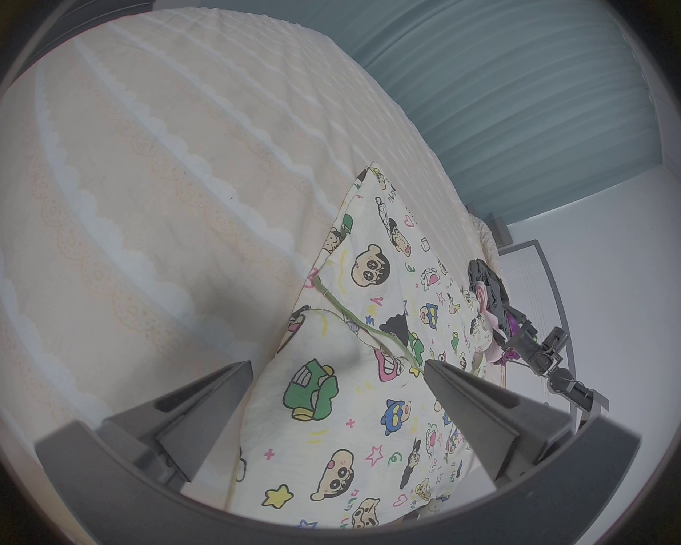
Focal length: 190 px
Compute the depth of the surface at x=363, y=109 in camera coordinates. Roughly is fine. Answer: The depth is 37 cm.
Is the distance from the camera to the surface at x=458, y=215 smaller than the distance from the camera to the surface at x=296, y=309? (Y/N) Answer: N.
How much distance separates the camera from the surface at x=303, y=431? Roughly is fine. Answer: 10 cm.
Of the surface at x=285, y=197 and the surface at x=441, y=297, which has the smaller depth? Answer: Closer: the surface at x=285, y=197
